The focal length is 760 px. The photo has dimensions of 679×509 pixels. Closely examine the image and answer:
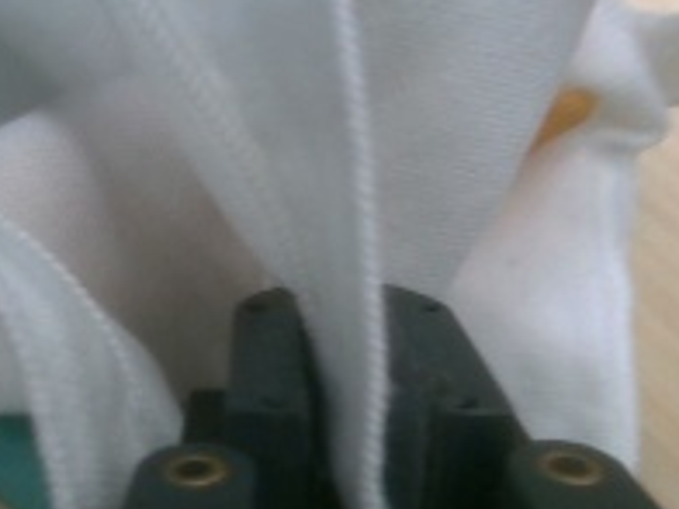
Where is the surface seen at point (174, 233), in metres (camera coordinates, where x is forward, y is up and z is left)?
(0.117, 0.003, 0.026)

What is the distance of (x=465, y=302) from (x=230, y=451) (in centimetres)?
5.3

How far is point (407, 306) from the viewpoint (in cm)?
9.4

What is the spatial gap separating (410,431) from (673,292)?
4.38 inches

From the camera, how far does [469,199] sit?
10.0 centimetres

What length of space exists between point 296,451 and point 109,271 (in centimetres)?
5.3

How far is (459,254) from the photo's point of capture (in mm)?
103

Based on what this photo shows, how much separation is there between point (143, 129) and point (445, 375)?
0.063 m

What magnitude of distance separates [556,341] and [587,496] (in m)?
0.044

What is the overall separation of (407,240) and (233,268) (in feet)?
0.102

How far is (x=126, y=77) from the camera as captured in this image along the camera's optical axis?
115 mm

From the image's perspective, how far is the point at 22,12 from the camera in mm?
115

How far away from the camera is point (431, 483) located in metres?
0.073

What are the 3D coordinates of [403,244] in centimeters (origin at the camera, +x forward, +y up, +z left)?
(10.1, 0.1, -0.8)

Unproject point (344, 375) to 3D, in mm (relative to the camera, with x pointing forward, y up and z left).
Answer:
(86, -14, 0)

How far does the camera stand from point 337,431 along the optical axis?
0.277ft

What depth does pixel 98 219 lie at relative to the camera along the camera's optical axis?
0.113 meters

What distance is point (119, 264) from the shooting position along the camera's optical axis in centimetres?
11.4
